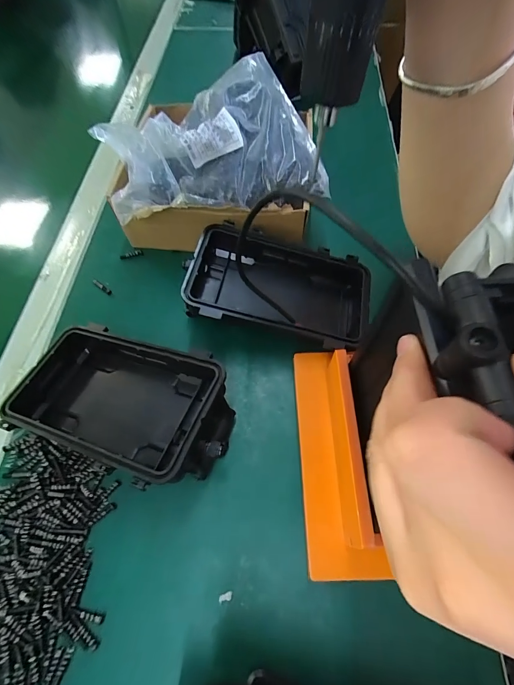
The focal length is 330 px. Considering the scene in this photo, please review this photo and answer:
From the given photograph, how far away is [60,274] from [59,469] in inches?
8.67

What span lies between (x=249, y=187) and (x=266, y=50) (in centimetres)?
43.8

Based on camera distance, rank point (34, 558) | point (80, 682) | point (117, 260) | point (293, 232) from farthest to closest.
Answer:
1. point (117, 260)
2. point (293, 232)
3. point (34, 558)
4. point (80, 682)

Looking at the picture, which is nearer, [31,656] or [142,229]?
[31,656]

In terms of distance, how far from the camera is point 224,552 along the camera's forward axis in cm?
24.6

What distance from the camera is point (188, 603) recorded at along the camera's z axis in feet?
0.75

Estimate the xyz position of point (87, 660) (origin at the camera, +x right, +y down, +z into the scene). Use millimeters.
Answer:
(-114, 213, 215)

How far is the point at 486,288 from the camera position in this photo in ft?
0.38

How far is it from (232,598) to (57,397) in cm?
21.8

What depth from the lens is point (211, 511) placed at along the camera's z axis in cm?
25.9

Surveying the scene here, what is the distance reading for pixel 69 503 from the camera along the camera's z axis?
0.26 metres

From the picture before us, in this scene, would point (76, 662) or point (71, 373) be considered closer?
point (76, 662)

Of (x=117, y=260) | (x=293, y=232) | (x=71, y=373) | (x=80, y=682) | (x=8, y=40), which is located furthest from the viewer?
(x=8, y=40)

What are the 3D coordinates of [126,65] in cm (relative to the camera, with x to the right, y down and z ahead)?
(-83.0, -176.5, 215.4)

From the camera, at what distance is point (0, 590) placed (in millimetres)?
230

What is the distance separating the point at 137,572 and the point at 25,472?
12.6cm

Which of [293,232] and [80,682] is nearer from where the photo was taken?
[80,682]

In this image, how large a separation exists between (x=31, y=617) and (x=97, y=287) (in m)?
0.29

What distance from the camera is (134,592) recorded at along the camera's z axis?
23.3 cm

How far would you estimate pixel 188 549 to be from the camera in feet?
0.81

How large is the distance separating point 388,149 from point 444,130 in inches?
5.24

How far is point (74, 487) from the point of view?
0.26 meters

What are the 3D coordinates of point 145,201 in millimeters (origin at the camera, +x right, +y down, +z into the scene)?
(-110, -139, 330)
